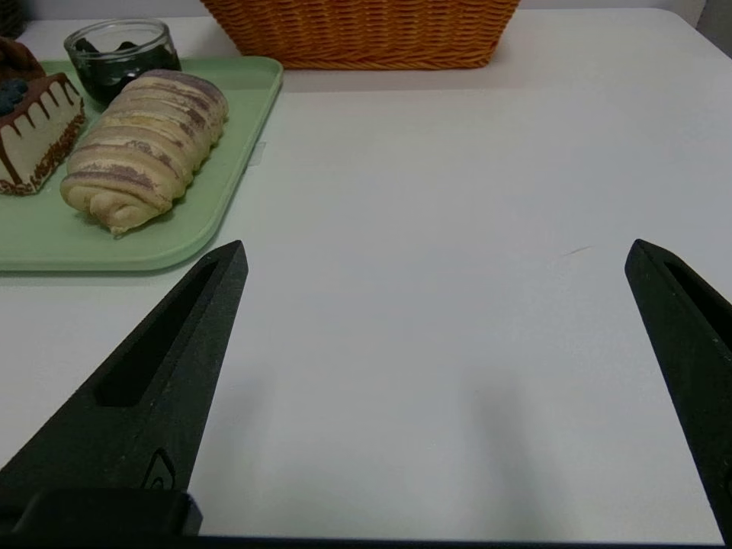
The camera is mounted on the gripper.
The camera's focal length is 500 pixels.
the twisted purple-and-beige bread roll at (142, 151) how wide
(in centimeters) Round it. 6 cm
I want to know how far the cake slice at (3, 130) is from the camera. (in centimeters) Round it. 29 cm
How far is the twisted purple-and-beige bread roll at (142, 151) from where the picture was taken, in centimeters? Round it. 28 cm
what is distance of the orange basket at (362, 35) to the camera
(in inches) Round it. 16 in
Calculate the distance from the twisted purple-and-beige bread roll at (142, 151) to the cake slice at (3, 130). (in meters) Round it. 0.09 m
